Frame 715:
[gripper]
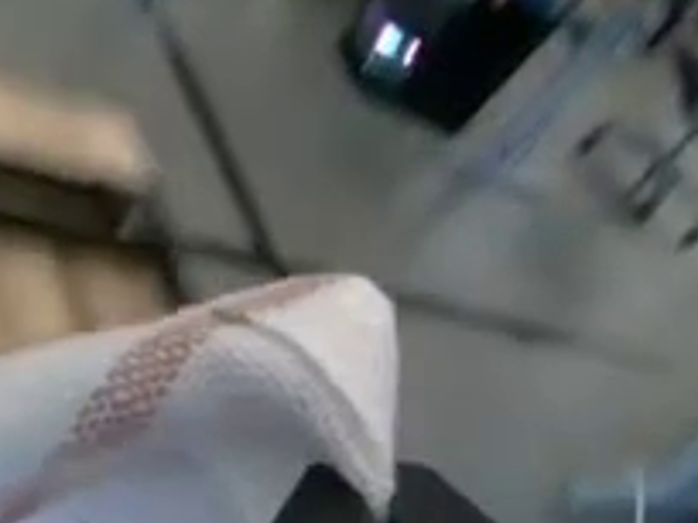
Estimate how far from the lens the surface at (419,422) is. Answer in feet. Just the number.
9

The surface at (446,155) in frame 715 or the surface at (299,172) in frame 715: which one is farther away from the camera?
surface at (446,155) in frame 715

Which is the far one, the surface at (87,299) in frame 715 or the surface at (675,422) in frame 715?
surface at (675,422) in frame 715

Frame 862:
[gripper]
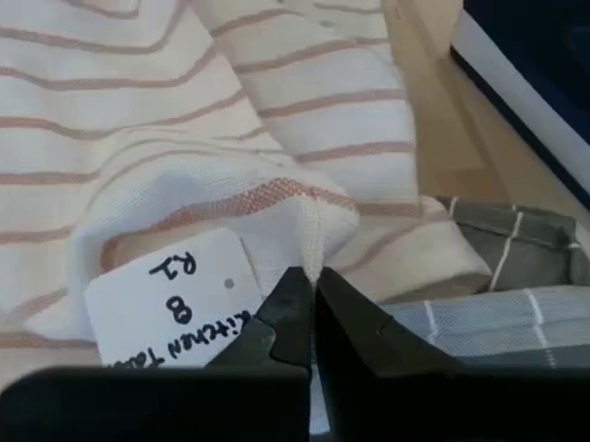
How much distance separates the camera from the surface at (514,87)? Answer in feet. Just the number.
1

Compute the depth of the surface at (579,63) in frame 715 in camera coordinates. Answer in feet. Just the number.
13

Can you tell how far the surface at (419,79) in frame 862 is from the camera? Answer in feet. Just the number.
1

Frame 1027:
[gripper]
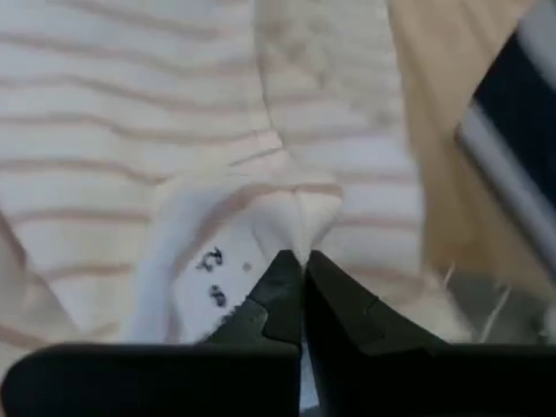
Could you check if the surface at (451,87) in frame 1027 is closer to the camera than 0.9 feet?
No

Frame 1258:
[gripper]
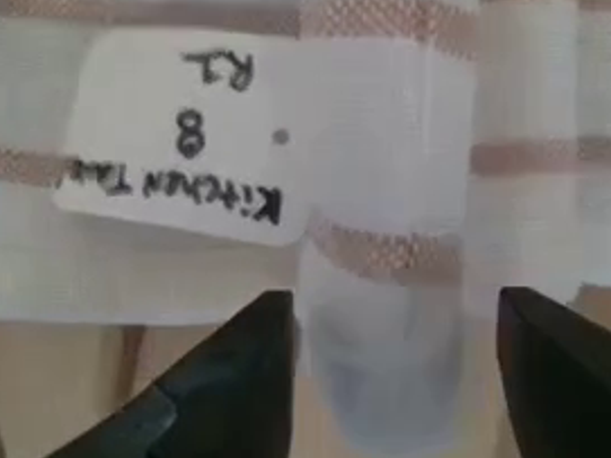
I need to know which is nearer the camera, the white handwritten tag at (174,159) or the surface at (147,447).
surface at (147,447)

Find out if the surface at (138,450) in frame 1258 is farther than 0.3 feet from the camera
No

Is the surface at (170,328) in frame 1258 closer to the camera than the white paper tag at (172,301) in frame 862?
No

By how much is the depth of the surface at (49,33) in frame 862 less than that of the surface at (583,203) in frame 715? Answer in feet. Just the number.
14

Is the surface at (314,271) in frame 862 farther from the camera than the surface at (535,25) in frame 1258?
No

